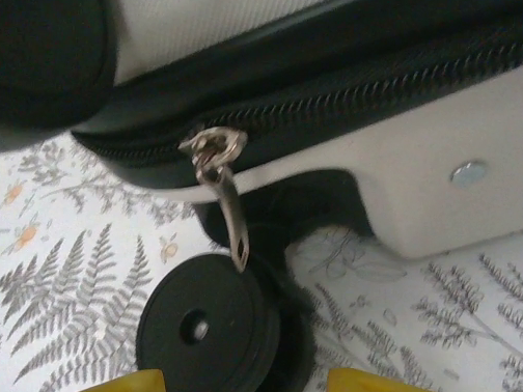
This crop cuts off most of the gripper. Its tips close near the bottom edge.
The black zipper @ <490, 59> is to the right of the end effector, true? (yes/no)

Yes

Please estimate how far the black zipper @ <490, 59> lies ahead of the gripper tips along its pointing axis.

0.6 cm

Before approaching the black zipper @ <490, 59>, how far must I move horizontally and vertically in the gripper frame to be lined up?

Right by 4.2 cm / up by 7.0 cm

